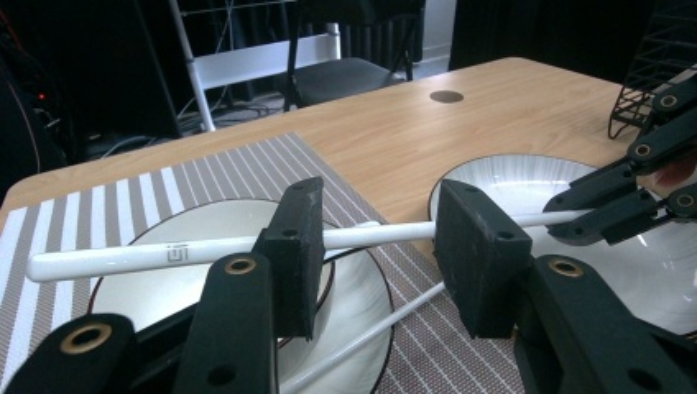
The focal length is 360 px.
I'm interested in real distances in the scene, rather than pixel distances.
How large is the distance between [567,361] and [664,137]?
14.2 centimetres

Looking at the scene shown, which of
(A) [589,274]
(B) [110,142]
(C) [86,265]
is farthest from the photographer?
(B) [110,142]

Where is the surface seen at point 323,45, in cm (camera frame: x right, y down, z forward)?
(-13.7, -82.0, 190.9)

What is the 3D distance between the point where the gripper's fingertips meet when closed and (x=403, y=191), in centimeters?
23.9

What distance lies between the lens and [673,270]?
233 millimetres

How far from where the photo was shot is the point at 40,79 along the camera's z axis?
1.469m

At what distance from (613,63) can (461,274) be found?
1548mm

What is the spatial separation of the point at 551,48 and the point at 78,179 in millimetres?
1632

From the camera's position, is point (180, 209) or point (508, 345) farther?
point (180, 209)

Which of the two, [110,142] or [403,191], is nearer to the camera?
[403,191]

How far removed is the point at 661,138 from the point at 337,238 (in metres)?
0.141

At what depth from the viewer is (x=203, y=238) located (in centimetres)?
21.4

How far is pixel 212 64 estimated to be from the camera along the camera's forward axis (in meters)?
1.681

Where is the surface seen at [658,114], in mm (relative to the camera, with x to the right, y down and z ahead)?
(131, -36, 150)

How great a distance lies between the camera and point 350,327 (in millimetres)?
219

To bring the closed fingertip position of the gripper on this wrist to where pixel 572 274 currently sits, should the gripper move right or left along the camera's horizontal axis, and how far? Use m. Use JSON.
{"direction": "right", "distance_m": 0.031}

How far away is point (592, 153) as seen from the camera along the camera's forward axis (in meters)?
0.389

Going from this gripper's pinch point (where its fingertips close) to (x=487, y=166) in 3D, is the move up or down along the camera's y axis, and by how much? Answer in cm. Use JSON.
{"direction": "up", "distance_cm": 3.5}

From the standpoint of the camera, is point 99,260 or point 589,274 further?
point 99,260

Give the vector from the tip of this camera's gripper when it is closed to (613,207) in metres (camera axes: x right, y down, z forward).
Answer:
(0.102, -0.003, 0.035)

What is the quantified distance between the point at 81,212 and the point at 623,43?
156.4 centimetres

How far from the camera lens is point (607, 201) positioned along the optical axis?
15.7 centimetres

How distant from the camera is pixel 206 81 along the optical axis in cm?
170.4

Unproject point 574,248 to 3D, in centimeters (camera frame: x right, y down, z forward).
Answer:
(16.9, 3.8, 26.5)

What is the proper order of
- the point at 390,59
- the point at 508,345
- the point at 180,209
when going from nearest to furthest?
the point at 508,345, the point at 180,209, the point at 390,59

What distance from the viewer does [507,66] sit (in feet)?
2.086

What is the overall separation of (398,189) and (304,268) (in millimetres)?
281
